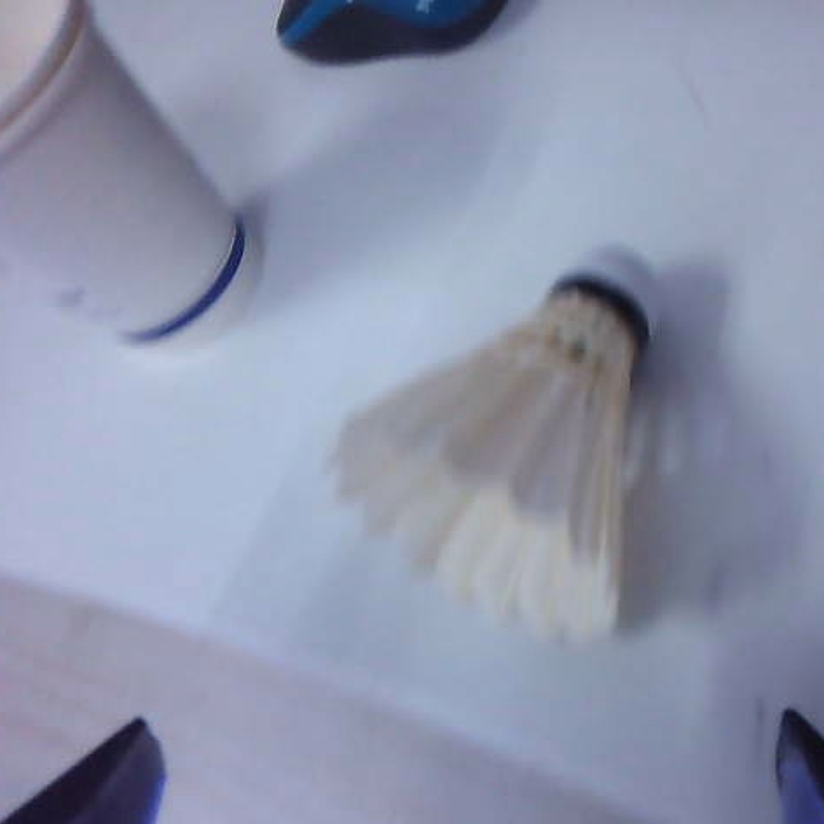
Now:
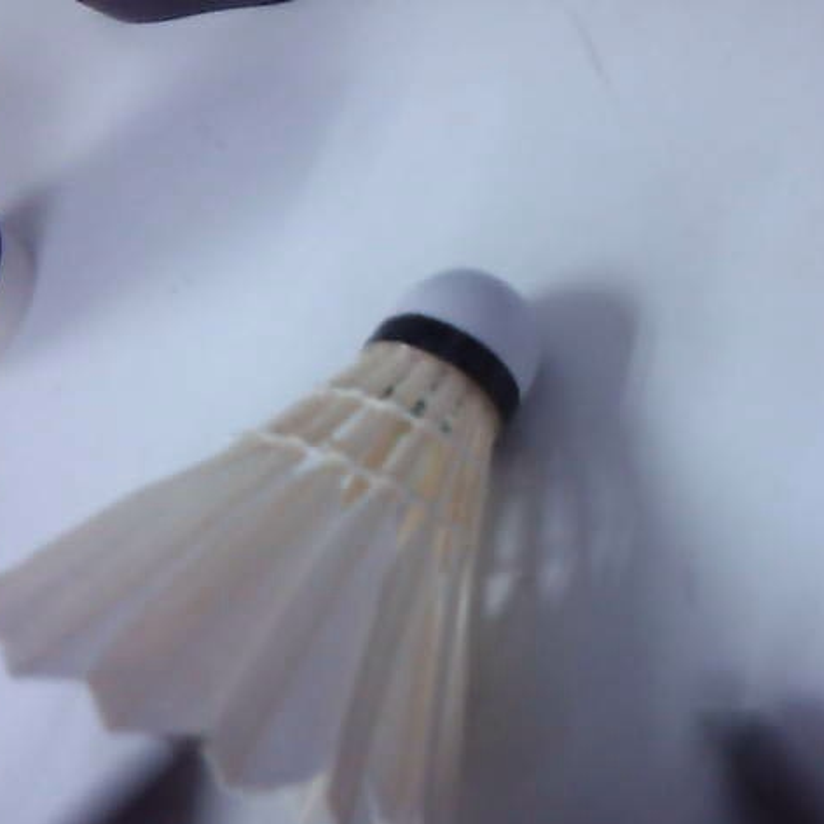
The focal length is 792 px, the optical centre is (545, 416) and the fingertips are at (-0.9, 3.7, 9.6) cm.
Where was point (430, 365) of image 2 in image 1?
[595, 304]
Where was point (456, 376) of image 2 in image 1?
[611, 313]
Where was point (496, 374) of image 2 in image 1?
[636, 314]
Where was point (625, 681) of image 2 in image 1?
[724, 522]
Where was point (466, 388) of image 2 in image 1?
[617, 322]
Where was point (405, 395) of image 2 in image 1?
[582, 322]
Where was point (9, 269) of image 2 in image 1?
[246, 254]
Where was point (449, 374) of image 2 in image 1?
[607, 311]
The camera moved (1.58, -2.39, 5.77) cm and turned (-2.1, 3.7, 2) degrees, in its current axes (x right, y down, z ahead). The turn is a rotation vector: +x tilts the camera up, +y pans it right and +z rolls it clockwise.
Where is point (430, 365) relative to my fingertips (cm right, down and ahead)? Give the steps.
Same point in image 1: (595, 304)
Lens distortion: small
Corrected for the turn = (595, 304) rotated by (2.1, -3.7, -2) degrees = (539, 274)
Disparity in x = 539 − 430 = 109 px
Pixels from centre = 539 − 545 = -6 px
Depth = (focal length × move right − pixels from centre × move ahead) ÷ disparity = (792 × 1.58 − (-6) × 5.77) ÷ 109 = (1251.36 − (-34.62)) ÷ 109 = 1285.98 ÷ 109 = 11.8 cm
Right of the camera = (x − centre x) × depth ÷ focal length = (430 − 545) × 11.8 ÷ 792 = -1.7 cm
Down from the camera = (y − centre y) × depth ÷ focal length = (365 − 416) × 11.8 ÷ 792 = -0.8 cm
Offset = (right, down, depth) − fingertips = (-1.7, -0.8, 11.8) − (-0.9, 3.7, 9.6) = (-0.8, -4.5, 2.2) cm
Would closing now pinch that exact spot? no
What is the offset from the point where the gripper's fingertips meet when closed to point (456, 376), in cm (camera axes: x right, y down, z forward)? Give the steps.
Same point in image 1: (611, 313)
Lens distortion: small
Corrected for the turn = (611, 313) rotated by (2.1, -3.7, -2) degrees = (556, 282)
Disparity in x = 556 − 456 = 100 px
Pixels from centre = 556 − 545 = 11 px
Depth = (focal length × move right − pixels from centre × move ahead) ÷ disparity = (792 × 1.58 − 11 × 5.77) ÷ 100 = (1251.36 − 63.47) ÷ 100 = 1187.89 ÷ 100 = 11.9 cm
Right of the camera = (x − centre x) × depth ÷ focal length = (456 − 545) × 11.9 ÷ 792 = -1.3 cm
Down from the camera = (y − centre y) × depth ÷ focal length = (376 − 416) × 11.9 ÷ 792 = -0.6 cm
Offset = (right, down, depth) − fingertips = (-1.3, -0.6, 11.9) − (-0.9, 3.7, 9.6) = (-0.4, -4.3, 2.3) cm
Would closing now pinch that exact spot? no
